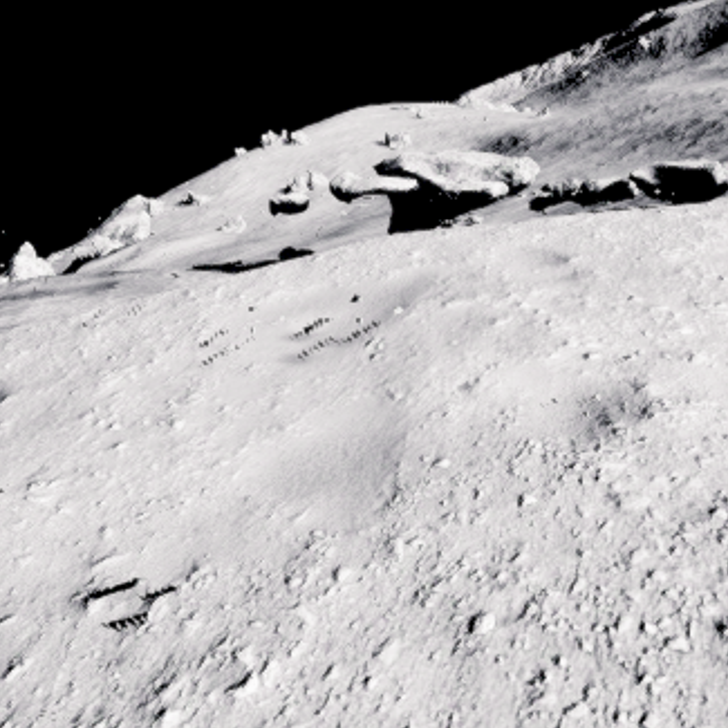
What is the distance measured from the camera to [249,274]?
6259mm

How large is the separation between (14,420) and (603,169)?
57378 mm

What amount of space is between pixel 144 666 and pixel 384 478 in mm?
1269

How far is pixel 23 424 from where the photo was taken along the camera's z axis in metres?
4.93

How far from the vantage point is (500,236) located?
6.09 meters

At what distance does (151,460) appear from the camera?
4251 mm

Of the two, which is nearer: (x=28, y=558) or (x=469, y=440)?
(x=469, y=440)

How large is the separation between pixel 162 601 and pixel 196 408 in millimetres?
1599

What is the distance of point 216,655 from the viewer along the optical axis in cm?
283

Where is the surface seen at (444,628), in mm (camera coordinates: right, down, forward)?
(300, 962, 2537)

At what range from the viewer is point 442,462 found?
3.36 meters

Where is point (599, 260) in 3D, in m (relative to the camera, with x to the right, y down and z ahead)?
(1.82, -0.78, 5.35)

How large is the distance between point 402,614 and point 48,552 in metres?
2.04

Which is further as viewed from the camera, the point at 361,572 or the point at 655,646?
the point at 361,572

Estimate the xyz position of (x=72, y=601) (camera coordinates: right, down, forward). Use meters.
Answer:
(-1.31, 1.10, 3.43)

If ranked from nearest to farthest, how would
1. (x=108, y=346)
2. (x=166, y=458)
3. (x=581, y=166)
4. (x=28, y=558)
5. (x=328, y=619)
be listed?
(x=328, y=619), (x=28, y=558), (x=166, y=458), (x=108, y=346), (x=581, y=166)

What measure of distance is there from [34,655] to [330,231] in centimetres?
7155

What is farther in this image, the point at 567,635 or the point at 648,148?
the point at 648,148

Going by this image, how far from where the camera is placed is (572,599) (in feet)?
8.00

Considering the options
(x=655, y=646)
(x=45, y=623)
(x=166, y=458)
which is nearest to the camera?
(x=655, y=646)

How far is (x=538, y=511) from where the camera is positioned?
2864 mm

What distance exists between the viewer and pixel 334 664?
2582 millimetres

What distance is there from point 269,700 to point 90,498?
6.41ft
